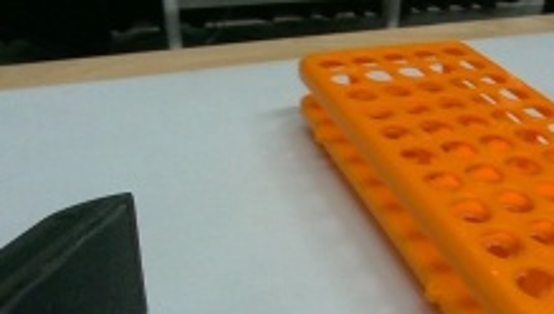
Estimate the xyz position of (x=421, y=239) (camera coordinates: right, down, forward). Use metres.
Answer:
(0.065, 0.037, 0.240)

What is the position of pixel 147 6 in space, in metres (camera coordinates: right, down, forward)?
(-0.461, -0.549, 2.154)

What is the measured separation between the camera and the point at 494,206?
222 millimetres

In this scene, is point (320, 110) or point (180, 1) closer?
point (320, 110)

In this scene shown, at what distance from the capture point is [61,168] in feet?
1.110

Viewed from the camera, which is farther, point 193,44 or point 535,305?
point 193,44

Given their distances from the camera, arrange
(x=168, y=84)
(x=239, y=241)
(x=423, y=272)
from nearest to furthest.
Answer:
(x=423, y=272) < (x=239, y=241) < (x=168, y=84)

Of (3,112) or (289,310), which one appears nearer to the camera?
(289,310)

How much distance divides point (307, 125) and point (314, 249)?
0.126 metres

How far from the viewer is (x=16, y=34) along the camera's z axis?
73.84 inches

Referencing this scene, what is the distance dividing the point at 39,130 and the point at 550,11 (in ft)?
5.127

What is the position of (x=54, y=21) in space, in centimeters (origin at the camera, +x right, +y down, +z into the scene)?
(-64.1, -39.3, 175.5)

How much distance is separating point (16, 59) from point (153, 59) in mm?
1616

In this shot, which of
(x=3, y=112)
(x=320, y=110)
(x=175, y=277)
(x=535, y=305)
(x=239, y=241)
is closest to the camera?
(x=535, y=305)

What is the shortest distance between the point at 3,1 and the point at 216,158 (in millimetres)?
1735

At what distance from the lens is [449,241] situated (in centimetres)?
20.8

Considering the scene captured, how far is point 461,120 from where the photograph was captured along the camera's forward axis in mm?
292

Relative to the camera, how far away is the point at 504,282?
7.25 inches

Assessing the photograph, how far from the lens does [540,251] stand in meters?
0.197

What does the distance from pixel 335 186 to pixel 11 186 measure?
17.8 centimetres

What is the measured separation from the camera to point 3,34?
1908 millimetres

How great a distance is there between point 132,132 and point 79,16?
1451 mm

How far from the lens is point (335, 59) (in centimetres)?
35.5
